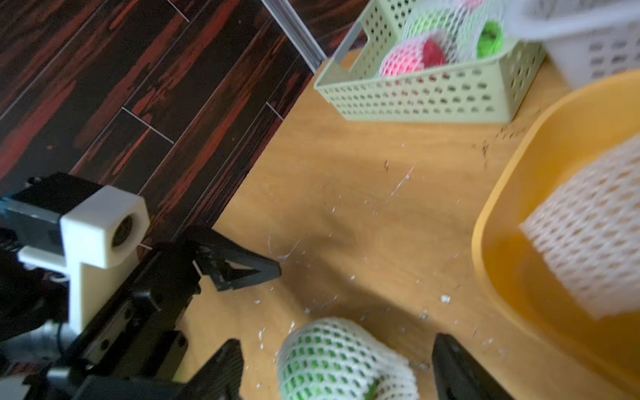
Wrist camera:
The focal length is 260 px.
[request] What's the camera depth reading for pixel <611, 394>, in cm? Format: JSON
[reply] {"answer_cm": 13.4}
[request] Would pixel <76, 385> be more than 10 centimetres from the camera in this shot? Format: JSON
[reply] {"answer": true}
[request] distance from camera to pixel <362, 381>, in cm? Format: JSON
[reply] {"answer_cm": 16.3}
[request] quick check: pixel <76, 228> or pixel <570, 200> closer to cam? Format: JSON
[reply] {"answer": "pixel <76, 228>"}
